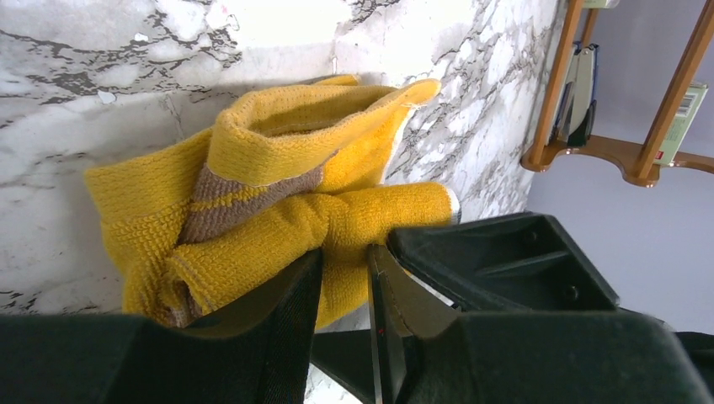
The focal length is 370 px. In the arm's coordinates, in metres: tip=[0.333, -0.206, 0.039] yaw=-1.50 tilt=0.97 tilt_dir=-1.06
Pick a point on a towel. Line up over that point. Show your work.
Towel: at (258, 193)
Going straight down, the gripper lands at: (342, 251)
Offset right in the picture: about -0.032 m
Offset up in the picture: about 0.038 m
Picture right, in the arm's axes = (cos(yaw), sin(yaw)) = (cos(-1.50), sin(-1.50)) = (0.071, -0.997)
Picture up, in the arm's axes = (-sin(yaw), cos(yaw)) = (0.997, 0.071)
Move = offset right * picture right + offset up * picture up = -0.032 * (0.071, -0.997) + 0.038 * (0.997, 0.071) = (0.036, 0.035) m
Goal = tip + move = (0.333, -0.206) + (0.036, 0.035) = (0.369, -0.171) m
Distance to move = sqrt(0.036^2 + 0.035^2) = 0.050 m
Lined up already (within 0.02 m)? 0.050 >= 0.02, so no
